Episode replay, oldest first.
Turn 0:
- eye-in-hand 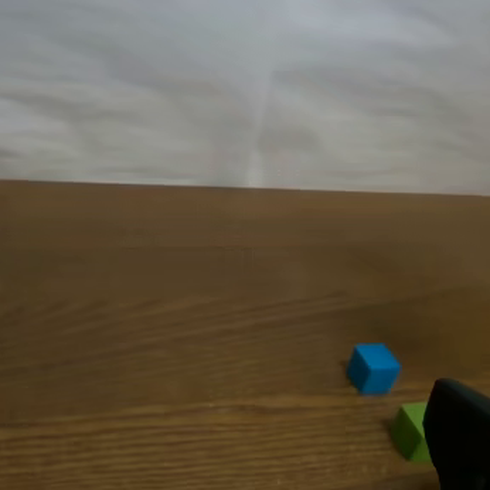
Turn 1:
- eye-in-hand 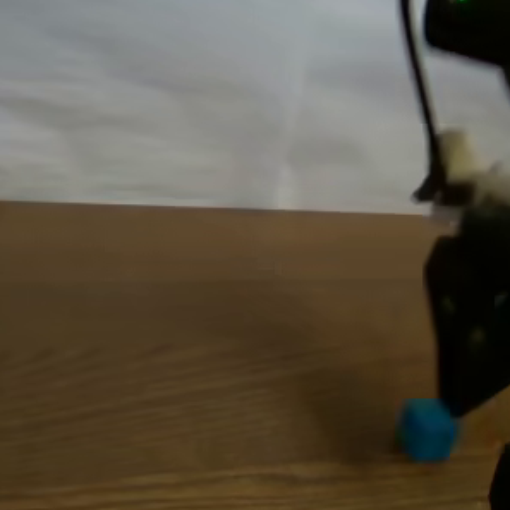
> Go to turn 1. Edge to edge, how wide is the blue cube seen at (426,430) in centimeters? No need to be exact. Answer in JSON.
{"value_cm": 4}
